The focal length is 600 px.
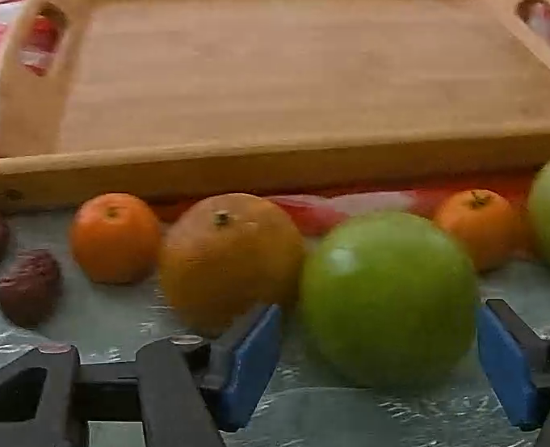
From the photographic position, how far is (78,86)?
31.6 cm

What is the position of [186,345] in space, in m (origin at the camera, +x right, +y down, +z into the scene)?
(-0.016, 0.022, 0.107)

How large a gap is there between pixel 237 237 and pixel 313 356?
0.154 ft

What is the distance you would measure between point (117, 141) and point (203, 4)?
0.552 feet

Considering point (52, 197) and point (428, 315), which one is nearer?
point (428, 315)

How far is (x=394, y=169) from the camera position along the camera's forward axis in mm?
261

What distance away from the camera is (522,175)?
0.899 ft

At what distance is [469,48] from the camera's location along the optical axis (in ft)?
1.195

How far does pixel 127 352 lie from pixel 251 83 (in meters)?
0.175

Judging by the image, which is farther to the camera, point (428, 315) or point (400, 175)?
point (400, 175)

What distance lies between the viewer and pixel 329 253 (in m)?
0.180

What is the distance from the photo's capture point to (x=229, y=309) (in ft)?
0.628

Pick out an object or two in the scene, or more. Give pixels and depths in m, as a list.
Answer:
- larger dull-orange orange (228, 259): 0.190 m
- round green apple (387, 299): 0.170 m
- small orange mandarin (114, 238): 0.213 m

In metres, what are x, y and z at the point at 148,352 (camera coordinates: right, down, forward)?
(-0.023, 0.023, 0.104)

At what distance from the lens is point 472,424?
7.01 inches

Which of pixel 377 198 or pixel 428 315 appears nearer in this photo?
pixel 428 315

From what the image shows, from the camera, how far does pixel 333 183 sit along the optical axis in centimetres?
26.0

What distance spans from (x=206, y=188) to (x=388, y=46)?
0.576 feet
